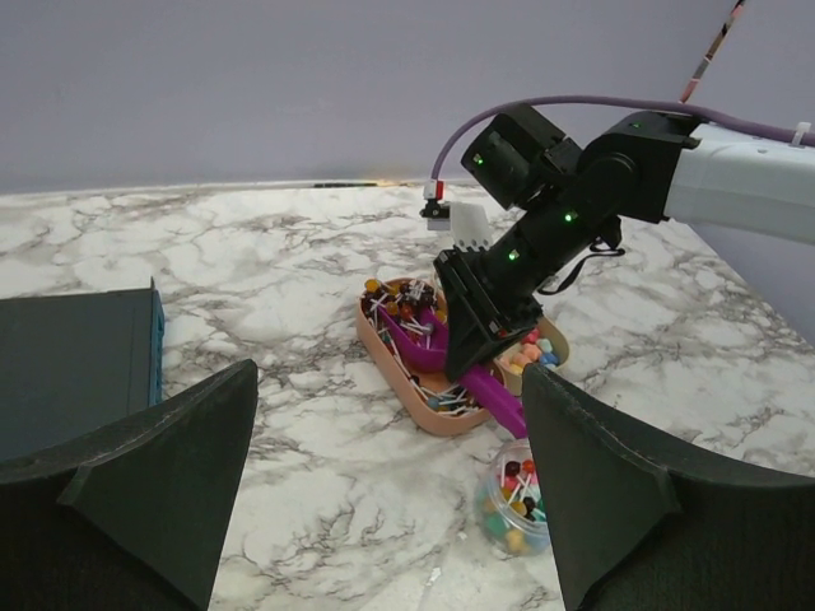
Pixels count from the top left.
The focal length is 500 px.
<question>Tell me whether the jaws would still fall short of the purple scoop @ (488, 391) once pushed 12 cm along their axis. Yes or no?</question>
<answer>yes</answer>
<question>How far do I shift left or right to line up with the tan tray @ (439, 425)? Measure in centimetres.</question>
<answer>3.5 cm to the right to line up with the tan tray @ (439, 425).</answer>
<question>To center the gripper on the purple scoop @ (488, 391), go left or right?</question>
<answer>I'm going with right.</answer>
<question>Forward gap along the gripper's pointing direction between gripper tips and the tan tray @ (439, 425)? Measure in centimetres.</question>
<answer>About 14.8 cm along the axis.</answer>
